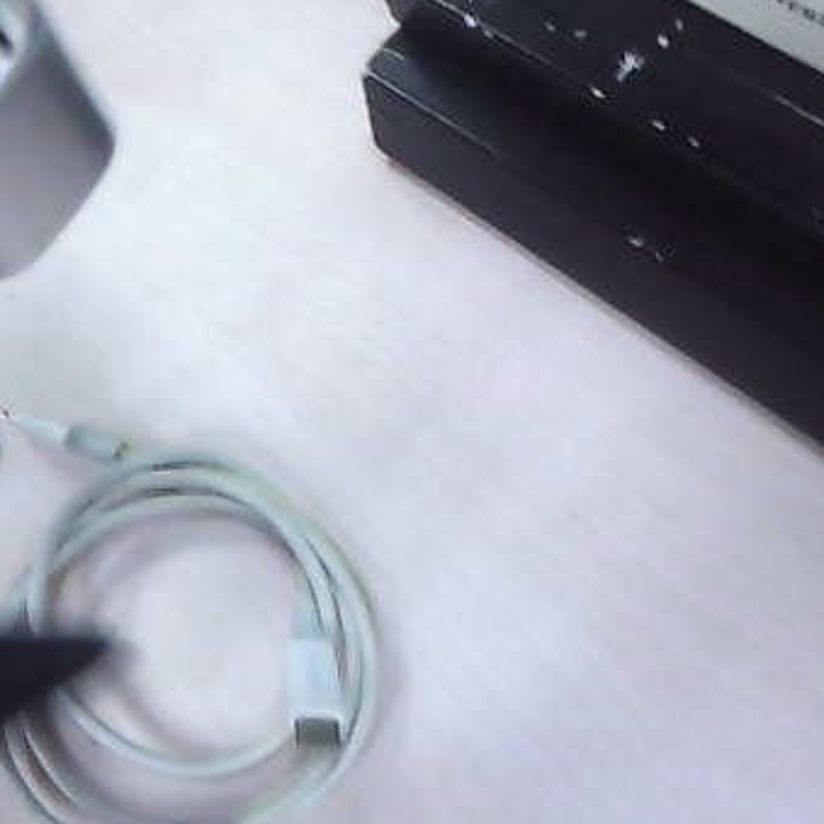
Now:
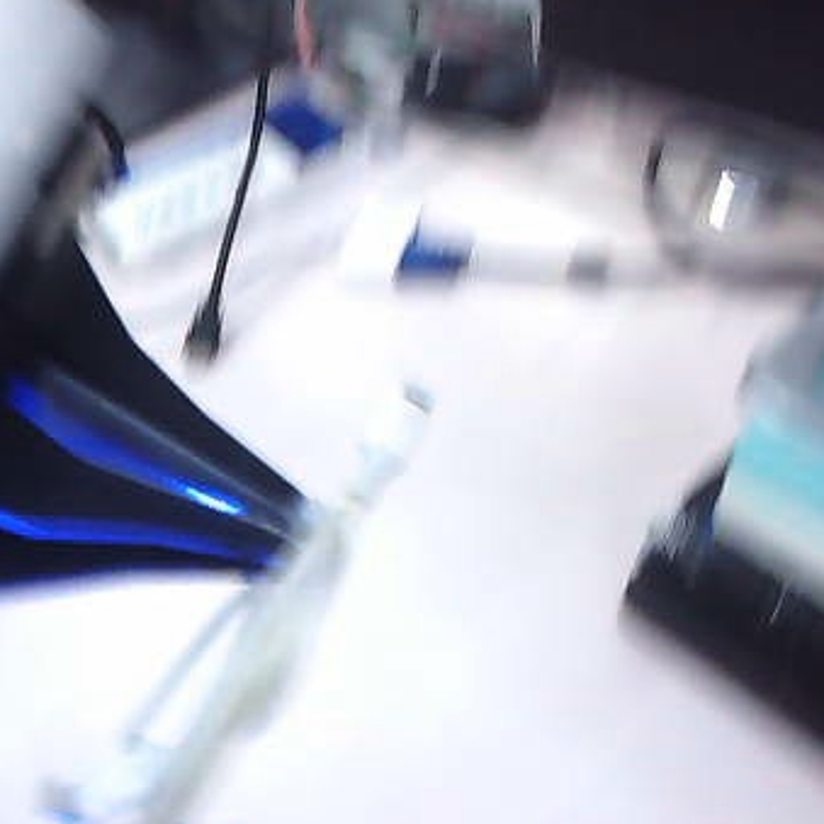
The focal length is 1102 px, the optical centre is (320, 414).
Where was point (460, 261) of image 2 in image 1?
out of view
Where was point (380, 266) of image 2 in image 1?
out of view
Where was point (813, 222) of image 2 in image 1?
out of view
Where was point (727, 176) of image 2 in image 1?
out of view
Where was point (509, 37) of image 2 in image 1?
out of view
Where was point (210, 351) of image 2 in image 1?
out of view
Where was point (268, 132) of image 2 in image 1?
out of view
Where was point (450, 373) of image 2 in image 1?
out of view
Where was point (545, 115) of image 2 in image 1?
out of view
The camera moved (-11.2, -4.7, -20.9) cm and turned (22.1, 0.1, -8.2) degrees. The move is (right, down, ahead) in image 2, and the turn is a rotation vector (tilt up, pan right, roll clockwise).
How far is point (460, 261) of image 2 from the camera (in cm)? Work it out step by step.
Same point in image 1: out of view, so can't triangulate
Depth by eye ~ 65.3 cm
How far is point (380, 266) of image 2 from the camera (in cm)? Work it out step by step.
Same point in image 1: out of view, so can't triangulate
Depth by eye ~ 65.8 cm
